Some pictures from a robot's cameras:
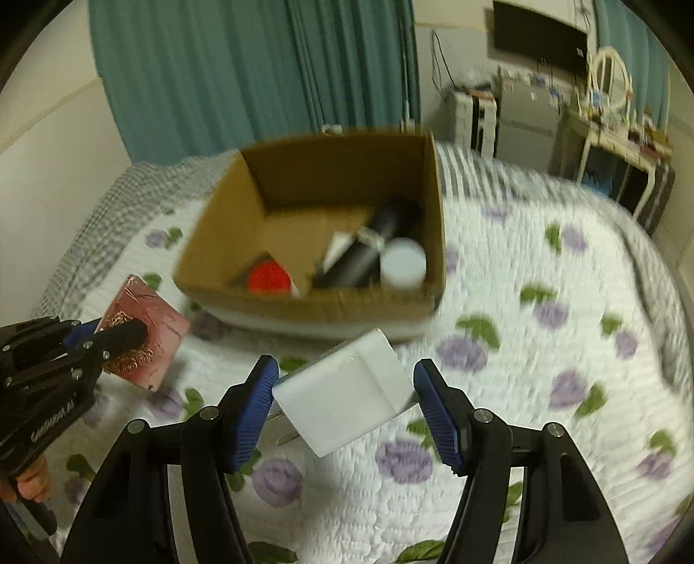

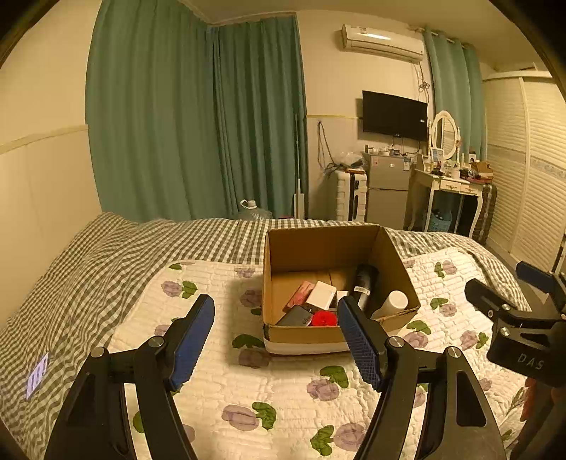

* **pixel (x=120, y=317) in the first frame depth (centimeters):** 12.5
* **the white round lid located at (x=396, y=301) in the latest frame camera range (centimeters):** 26.1
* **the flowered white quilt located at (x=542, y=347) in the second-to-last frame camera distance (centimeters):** 20.5
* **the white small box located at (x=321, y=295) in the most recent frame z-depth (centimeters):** 35.3
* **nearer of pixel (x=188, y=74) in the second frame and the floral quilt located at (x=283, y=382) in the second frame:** floral quilt located at (x=283, y=382) in the second frame
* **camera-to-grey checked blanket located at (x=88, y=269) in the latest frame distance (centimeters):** 40.1
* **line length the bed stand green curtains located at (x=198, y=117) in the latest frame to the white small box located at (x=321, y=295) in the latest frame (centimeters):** 191.2
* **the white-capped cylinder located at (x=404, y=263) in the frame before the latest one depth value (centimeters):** 17.8
